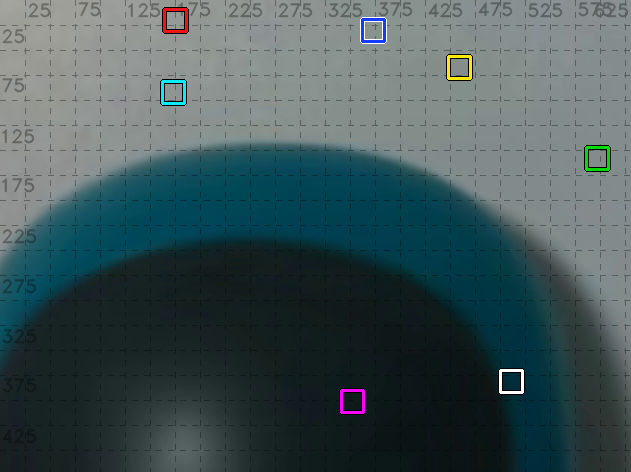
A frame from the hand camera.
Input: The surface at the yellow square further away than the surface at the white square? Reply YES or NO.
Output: YES
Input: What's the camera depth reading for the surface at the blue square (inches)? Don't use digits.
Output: five inches
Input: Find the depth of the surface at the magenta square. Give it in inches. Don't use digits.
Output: three inches
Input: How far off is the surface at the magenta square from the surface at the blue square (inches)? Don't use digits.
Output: two inches
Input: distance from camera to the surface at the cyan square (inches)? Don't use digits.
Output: five inches
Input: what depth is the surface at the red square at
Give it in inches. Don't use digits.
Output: five inches
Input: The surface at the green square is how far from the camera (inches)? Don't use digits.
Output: five inches
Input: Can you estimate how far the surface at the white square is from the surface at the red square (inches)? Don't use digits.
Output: two inches
